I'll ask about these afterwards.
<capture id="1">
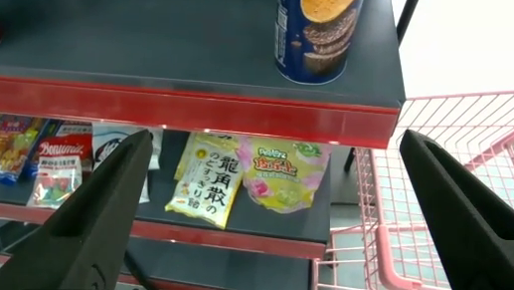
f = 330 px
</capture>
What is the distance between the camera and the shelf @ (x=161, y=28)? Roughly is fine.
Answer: 34 centimetres.
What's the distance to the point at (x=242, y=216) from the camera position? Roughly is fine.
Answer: 66 centimetres.
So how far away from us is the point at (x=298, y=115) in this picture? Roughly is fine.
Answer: 29 centimetres.
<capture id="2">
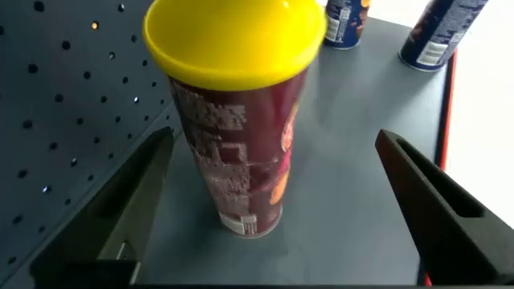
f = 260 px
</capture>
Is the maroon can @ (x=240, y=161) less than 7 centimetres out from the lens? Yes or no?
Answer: No.
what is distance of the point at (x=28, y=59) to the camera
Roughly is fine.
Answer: 16 centimetres.
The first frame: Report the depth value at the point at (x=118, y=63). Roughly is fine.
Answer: 31 centimetres.
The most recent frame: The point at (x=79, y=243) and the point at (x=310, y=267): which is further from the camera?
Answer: The point at (x=310, y=267).
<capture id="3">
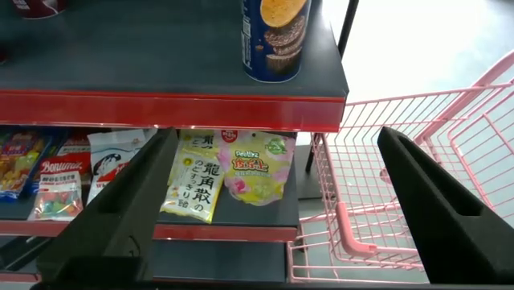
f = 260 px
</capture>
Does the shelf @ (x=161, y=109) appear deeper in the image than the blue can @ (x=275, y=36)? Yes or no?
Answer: Yes.
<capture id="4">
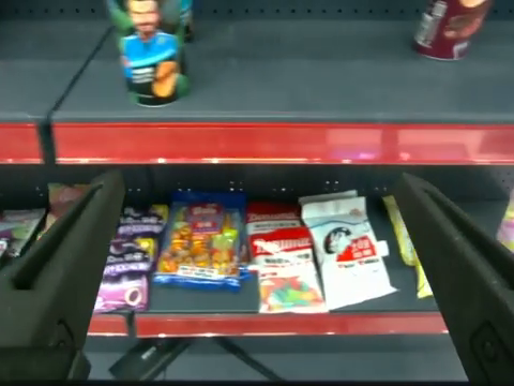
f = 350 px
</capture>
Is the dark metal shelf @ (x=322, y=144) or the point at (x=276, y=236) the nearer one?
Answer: The dark metal shelf @ (x=322, y=144).
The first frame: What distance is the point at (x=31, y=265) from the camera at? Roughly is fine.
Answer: 7 centimetres.
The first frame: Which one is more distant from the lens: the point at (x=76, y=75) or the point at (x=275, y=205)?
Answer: The point at (x=275, y=205).
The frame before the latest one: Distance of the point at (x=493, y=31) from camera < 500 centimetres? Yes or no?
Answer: Yes.
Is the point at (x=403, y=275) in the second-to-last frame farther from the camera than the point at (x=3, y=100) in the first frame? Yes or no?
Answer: Yes.
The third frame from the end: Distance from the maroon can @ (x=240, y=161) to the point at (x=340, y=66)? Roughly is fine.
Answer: 32 centimetres.
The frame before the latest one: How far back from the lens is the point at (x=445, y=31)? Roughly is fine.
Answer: 225 centimetres.
